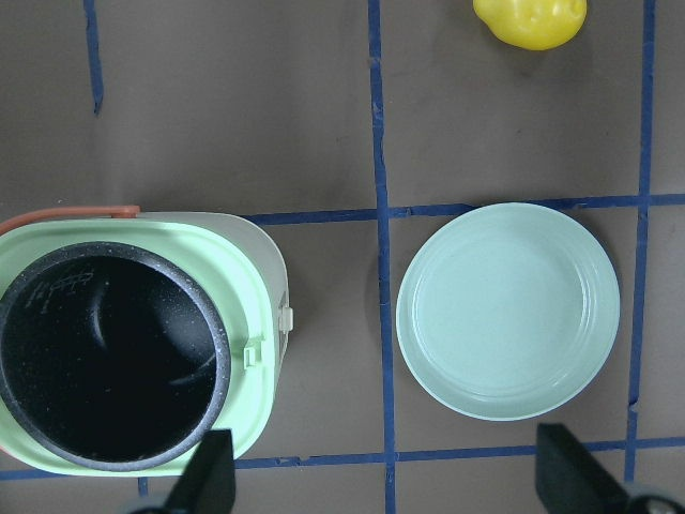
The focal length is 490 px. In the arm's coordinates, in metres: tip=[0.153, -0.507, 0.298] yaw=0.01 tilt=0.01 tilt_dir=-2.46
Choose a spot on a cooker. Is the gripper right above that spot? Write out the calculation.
Cooker: at (128, 342)
Going straight down, the gripper lands at: (360, 288)
Offset right in the image ~ -0.188 m
Offset up in the image ~ -0.029 m
Image right, in the arm's axes = (cos(yaw), sin(yaw)) = (cos(0.01), sin(0.01)) = (1.000, 0.010)
Image up, in the arm's axes = (-sin(yaw), cos(yaw)) = (-0.010, 1.000)
Move = offset right * image right + offset up * image up = -0.188 * (1.000, 0.010) + (-0.029) * (-0.010, 1.000) = (-0.188, -0.031) m
New position = tip + move = (0.153, -0.507) + (-0.188, -0.031) = (-0.035, -0.538) m
Length of the move = sqrt((-0.188)**2 + (-0.031)**2) = 0.191 m
Lined up (within 0.02 m)? 0.191 >= 0.02, so no
